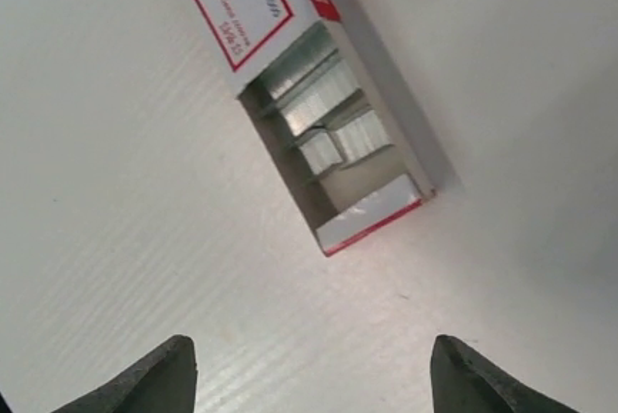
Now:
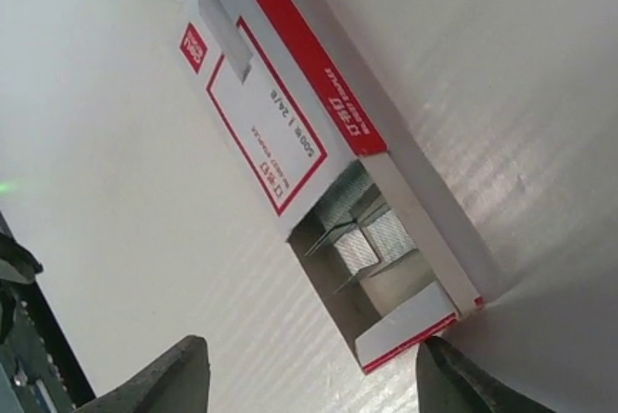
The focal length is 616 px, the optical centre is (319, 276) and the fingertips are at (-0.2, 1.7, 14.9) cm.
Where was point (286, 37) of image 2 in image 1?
out of view
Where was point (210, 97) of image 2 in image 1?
out of view
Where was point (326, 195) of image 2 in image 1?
[287, 52]
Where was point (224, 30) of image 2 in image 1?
out of view
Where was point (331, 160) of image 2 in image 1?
[297, 20]
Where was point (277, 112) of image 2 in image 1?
out of view
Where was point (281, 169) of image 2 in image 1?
[243, 29]
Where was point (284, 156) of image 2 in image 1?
[248, 17]
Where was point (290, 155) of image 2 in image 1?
[255, 15]
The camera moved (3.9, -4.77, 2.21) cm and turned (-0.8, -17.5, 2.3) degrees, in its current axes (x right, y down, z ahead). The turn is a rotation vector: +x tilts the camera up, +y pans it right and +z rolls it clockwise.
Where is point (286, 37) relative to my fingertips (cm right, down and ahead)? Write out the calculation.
Match in image 1: out of view, so can't triangulate
Depth by eye ≈ 14.2 cm
Right of the camera = (x - centre x) · depth / focal length = (286 - 319) · 14.2 / 616 = -0.8 cm
Down from the camera = (y - centre y) · depth / focal length = (37 - 276) · 14.2 / 616 = -5.5 cm
From the fingertips = (right, down, depth) - fingertips = (-0.8, -5.5, 14.2) - (-0.2, 1.7, 14.9) = (-0.6, -7.2, -0.7) cm
Between the fingers? no
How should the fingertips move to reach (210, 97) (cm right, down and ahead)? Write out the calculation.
Match in image 1: out of view, so can't triangulate
Depth by eye ≈ 16.6 cm
Right of the camera = (x - centre x) · depth / focal length = (210 - 319) · 16.6 / 616 = -2.9 cm
Down from the camera = (y - centre y) · depth / focal length = (97 - 276) · 16.6 / 616 = -4.8 cm
From the fingertips = (right, down, depth) - fingertips = (-2.9, -4.8, 16.6) - (-0.2, 1.7, 14.9) = (-2.7, -6.5, 1.7) cm
Between the fingers? no
